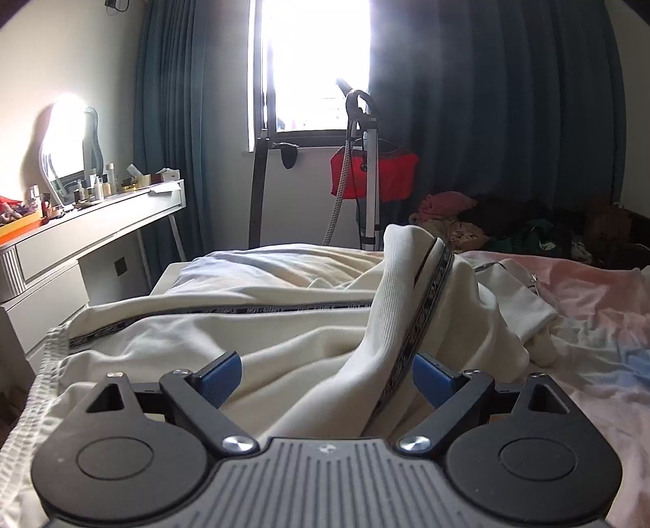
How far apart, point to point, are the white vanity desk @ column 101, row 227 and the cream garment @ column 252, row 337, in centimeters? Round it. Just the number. 106
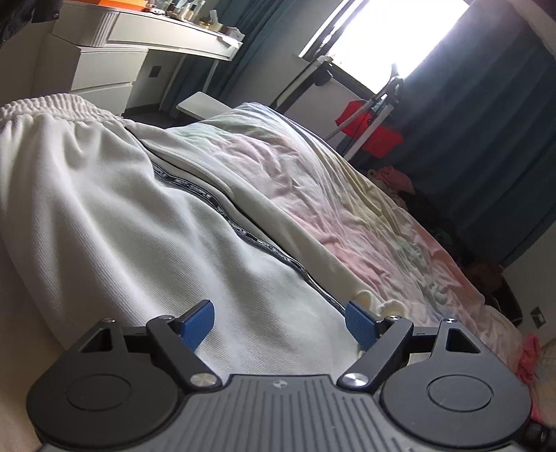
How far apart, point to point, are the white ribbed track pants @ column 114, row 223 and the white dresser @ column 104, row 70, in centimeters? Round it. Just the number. 100
